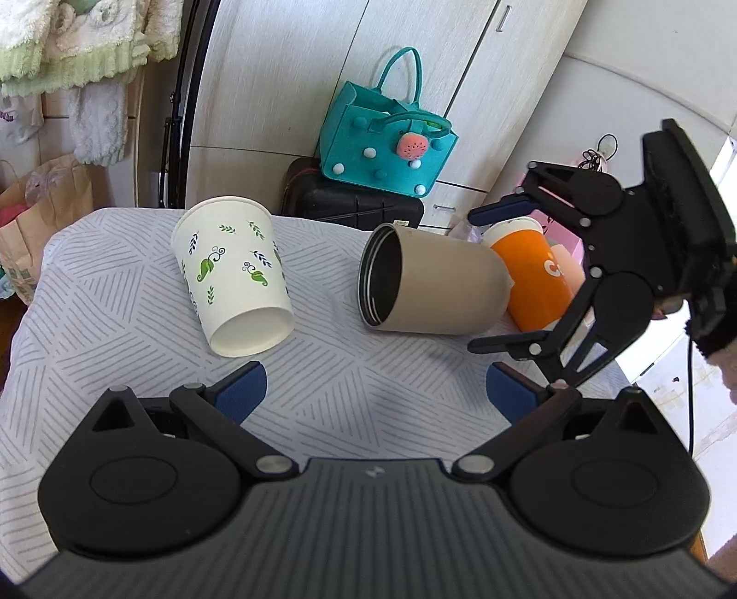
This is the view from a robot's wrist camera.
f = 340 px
Q: Compute the depth of the worktop at x=115, y=295 in camera coordinates. (Unit: millimeters) Just the number.
A: 182
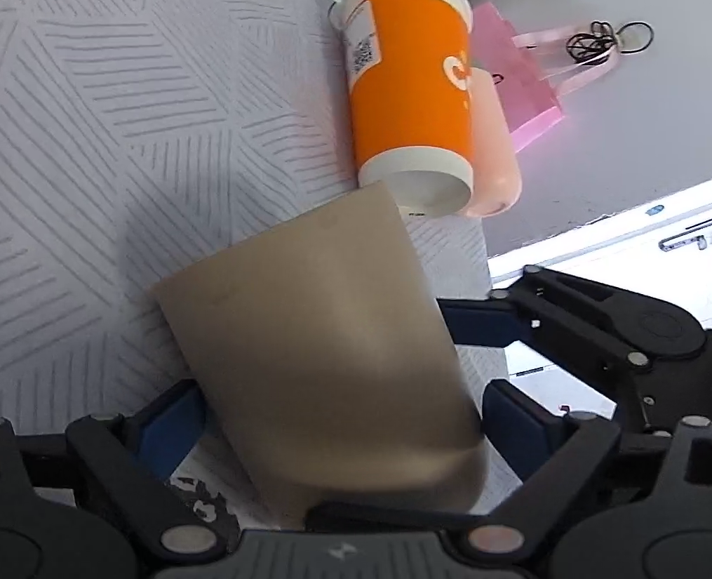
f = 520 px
Q: Compute the depth of the plain brown paper cup at x=325, y=351 in camera coordinates. (Unit: millimeters) Just the number.
A: 118
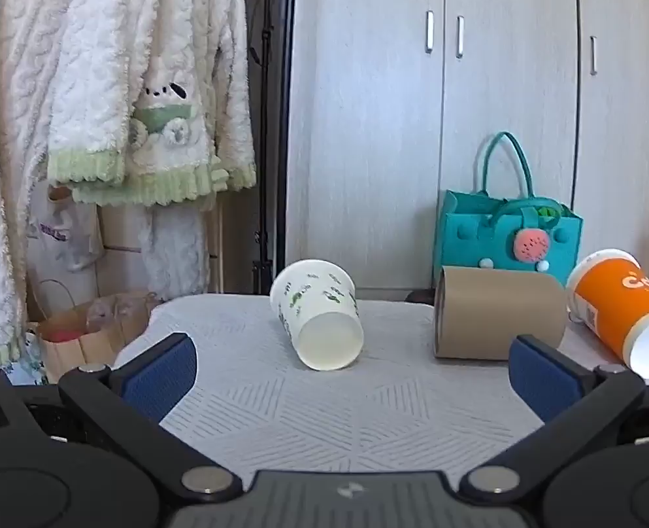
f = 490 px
Q: Compute the depth of point x=416, y=205 in camera coordinates. (Unit: millimeters) Just the number.
A: 1085
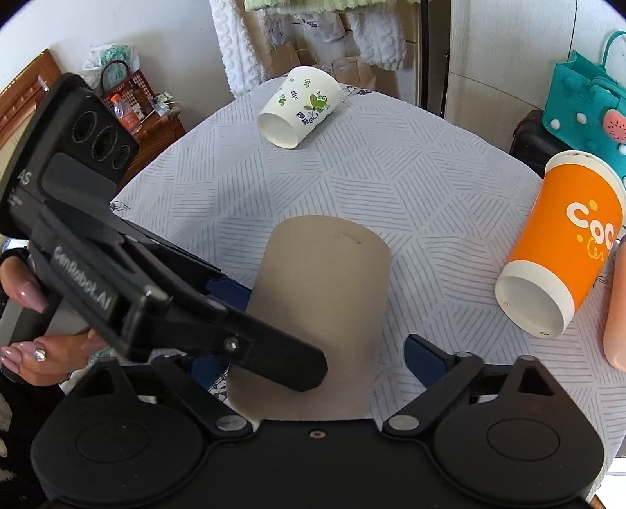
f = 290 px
Q: Compute the depth of the white leaf-print cup at x=301, y=105 in camera coordinates. (Unit: millimeters) Just the number.
A: 253
